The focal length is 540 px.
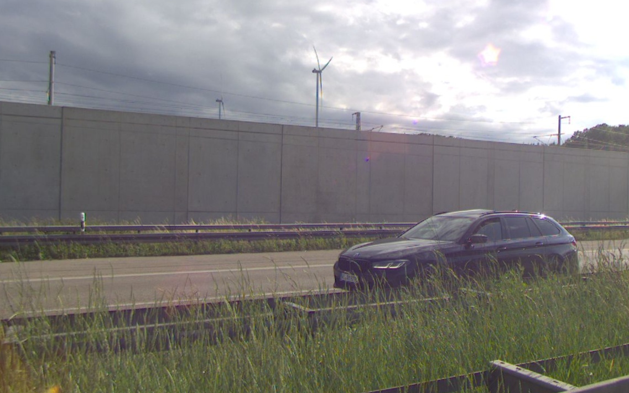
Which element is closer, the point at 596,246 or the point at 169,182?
the point at 596,246

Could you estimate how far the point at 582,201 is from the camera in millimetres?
39700

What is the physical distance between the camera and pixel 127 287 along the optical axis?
9.56 metres

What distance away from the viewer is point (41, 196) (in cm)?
2176

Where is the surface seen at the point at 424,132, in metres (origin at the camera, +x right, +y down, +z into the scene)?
(6.48, -3.58, 31.94)

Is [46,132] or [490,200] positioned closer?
[46,132]

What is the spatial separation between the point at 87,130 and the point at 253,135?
24.6 ft

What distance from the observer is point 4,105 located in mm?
21124

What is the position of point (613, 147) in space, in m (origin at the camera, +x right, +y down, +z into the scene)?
(22.84, -3.59, 41.62)

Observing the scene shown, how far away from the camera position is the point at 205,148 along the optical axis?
82.7 ft

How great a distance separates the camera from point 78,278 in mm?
10931

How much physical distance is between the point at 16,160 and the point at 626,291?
2228 centimetres

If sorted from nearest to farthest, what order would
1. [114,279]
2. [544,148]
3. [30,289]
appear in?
[30,289] < [114,279] < [544,148]

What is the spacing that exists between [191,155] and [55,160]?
223 inches

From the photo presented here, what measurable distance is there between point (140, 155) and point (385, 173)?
44.1 feet

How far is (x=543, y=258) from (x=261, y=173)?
21.7 m

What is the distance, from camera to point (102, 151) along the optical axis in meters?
22.9

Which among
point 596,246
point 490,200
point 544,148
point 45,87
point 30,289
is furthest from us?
point 45,87

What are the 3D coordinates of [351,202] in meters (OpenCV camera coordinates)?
(2.01, 0.28, 29.29)

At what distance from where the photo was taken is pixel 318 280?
1067 cm

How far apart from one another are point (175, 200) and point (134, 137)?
322 centimetres

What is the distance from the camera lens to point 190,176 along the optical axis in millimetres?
24825

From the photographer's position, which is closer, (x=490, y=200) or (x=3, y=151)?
(x=3, y=151)
